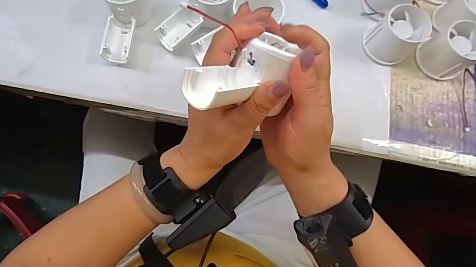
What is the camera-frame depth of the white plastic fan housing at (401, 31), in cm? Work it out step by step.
Edges: (370, 59), (425, 11)
Actual size parallel to the image plane: about 9.1 cm
Apparent size = sqrt((425 - 370)^2 + (59 - 11)^2) = 73 px
Focal length: about 300 px
Distance from the camera = focal length * actual size / apparent size = 300 * 9.1 / 73 = 37.4 cm
